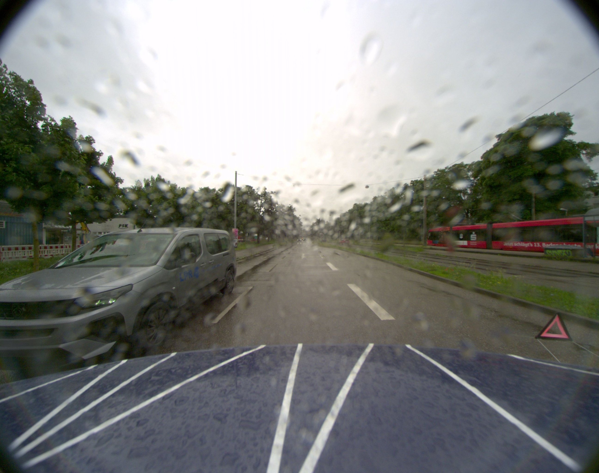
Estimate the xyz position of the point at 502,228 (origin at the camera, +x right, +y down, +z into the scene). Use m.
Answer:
(22.56, -1.18, 23.46)

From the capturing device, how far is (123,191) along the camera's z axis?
60.0 feet

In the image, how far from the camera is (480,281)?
629cm

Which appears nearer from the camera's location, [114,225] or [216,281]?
[216,281]

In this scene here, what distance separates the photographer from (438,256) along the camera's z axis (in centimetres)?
2023

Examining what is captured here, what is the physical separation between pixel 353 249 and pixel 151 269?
69.9 ft

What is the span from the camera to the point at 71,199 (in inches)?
295

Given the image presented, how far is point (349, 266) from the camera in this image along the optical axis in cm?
1163

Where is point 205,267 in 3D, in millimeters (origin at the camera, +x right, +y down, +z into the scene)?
(-2034, 617, 4509)

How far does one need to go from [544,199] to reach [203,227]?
5159cm

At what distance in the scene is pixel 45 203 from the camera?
7.36 m

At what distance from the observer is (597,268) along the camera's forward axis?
11.2 m

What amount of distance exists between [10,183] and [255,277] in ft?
25.5

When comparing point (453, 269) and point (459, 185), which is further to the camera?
point (459, 185)

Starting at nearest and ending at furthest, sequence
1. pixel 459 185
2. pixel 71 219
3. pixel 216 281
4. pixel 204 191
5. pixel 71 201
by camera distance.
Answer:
1. pixel 216 281
2. pixel 71 201
3. pixel 71 219
4. pixel 204 191
5. pixel 459 185

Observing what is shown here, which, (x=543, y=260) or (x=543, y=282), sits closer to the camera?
(x=543, y=282)

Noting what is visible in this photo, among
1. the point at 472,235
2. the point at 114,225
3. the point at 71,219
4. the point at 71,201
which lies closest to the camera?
the point at 71,201

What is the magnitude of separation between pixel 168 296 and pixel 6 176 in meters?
7.42

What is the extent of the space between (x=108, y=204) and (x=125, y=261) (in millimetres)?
15134

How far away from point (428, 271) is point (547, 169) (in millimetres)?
35853

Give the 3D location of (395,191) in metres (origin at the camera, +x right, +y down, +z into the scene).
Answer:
(32.84, -16.29, 72.64)

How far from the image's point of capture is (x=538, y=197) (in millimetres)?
30109

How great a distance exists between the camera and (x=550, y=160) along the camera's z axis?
28.0 metres
